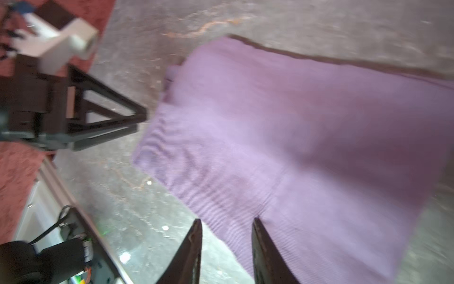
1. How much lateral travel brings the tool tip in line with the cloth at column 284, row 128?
My estimate is 0.072 m to the right.
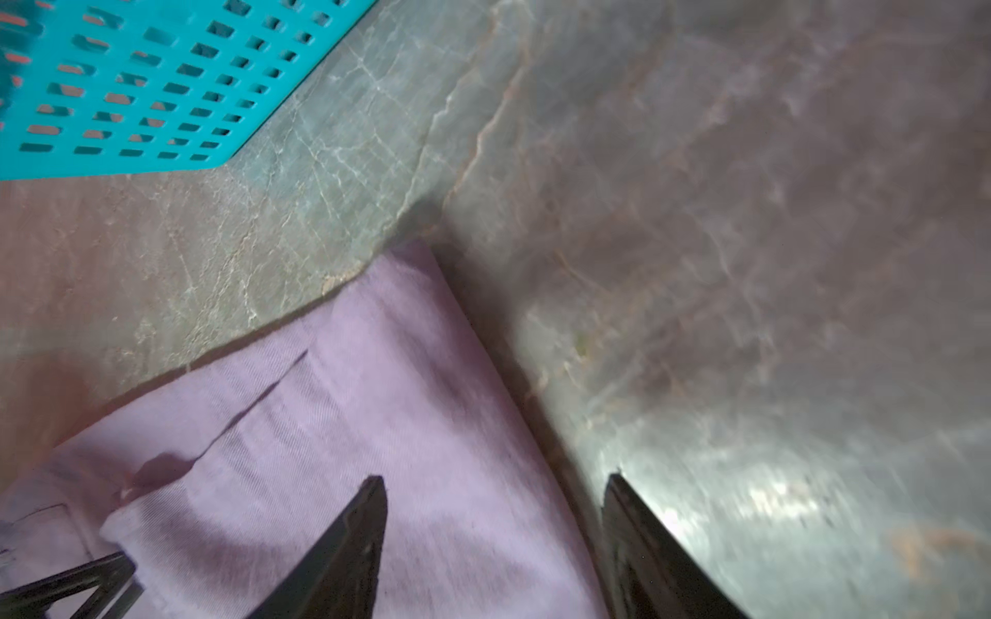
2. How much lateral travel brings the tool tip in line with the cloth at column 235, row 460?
My estimate is 0.138 m to the left.
